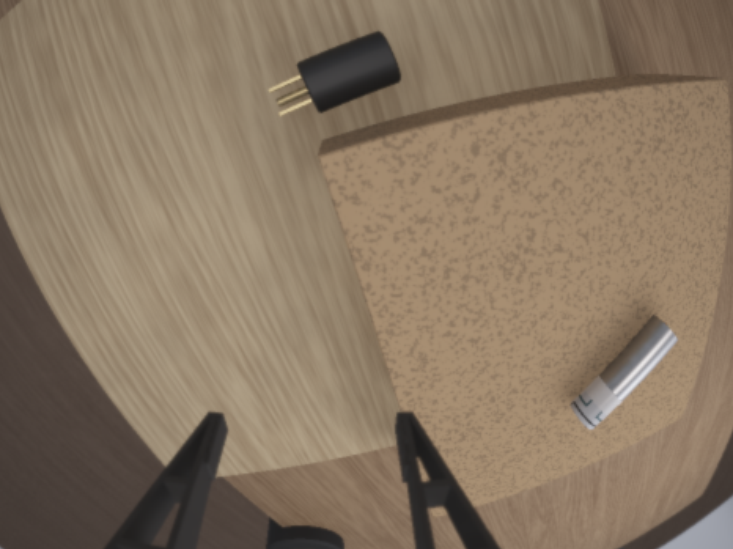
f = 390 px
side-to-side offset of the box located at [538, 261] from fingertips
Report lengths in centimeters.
Right by 9.5 centimeters

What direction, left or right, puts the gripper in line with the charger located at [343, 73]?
Right

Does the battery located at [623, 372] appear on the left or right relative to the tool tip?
Right

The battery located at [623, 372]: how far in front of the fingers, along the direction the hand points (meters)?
0.046 meters

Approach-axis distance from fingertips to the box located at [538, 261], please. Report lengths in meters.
0.061 meters

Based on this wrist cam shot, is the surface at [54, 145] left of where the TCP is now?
Yes

